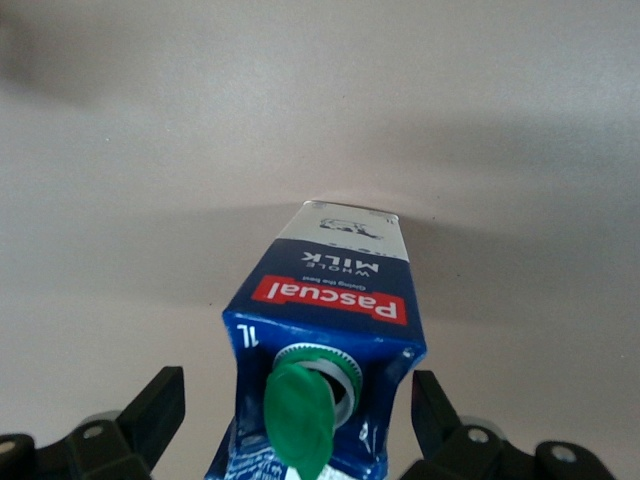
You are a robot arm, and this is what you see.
Give me the depth of the milk @ (324, 350). Answer in mm. Digits only.
Answer:
129
What's the distance to the spot at pixel (365, 348) from the camera position (mm)? Digits only.
Answer:
130
How far into the scene is the spot at pixel (161, 134), counting from the camera (mm)? Digits only.
Answer:
308
For this photo, is the spot at pixel (453, 428) or the spot at pixel (333, 67) closer to the camera?
Answer:
spot at pixel (453, 428)
